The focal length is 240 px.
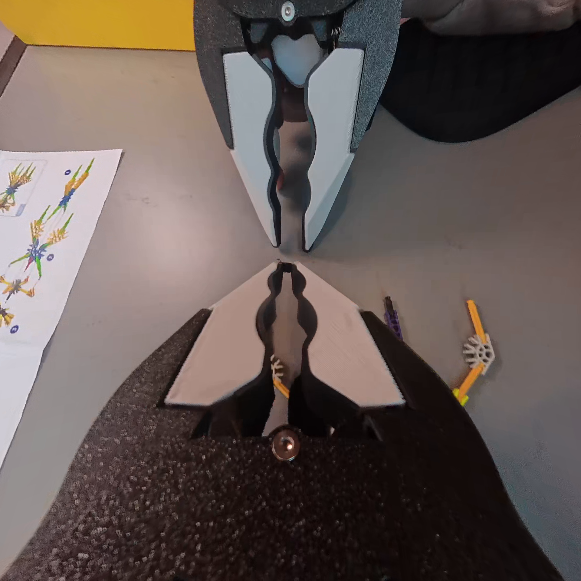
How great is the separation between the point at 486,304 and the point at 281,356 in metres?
0.131

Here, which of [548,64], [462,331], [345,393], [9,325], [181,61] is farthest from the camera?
[181,61]

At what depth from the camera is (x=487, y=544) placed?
0.130 feet

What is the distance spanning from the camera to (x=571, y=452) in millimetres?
123

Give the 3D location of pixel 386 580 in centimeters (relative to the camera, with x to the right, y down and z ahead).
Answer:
(1.4, 4.4, 3.7)

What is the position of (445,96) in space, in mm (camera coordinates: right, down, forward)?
(112, -140, 176)

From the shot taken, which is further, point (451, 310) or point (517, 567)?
point (451, 310)

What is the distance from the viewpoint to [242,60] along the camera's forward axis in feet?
0.387

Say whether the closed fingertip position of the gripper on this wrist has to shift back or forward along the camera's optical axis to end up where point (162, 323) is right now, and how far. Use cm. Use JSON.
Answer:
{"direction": "forward", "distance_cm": 2.4}

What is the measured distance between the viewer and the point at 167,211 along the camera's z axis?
0.675ft

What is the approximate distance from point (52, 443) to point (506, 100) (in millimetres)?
388

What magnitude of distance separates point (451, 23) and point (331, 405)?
26.6cm

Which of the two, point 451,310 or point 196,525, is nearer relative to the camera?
point 196,525

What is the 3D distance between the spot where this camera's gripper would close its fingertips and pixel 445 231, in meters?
0.110

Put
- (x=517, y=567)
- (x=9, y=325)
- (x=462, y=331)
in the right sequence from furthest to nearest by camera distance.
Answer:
(x=9, y=325) → (x=462, y=331) → (x=517, y=567)

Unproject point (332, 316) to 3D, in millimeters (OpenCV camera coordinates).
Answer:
(16, 10, 95)

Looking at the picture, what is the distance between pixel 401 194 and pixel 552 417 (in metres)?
0.157

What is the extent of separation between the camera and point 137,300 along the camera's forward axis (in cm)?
18.5

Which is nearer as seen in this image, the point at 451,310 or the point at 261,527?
the point at 261,527

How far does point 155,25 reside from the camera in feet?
0.806

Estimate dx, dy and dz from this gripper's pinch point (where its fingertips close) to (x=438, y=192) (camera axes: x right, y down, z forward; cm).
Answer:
(10.7, -5.7, 2.3)

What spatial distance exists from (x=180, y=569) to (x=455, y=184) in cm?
22.7

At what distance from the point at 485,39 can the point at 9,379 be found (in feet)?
1.425

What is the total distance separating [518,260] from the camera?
0.154 m

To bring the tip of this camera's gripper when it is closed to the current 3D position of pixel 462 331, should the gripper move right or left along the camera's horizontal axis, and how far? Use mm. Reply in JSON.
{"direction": "right", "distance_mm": 104}

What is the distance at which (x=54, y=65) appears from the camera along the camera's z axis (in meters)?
0.292

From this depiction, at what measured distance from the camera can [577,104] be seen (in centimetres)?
18.0
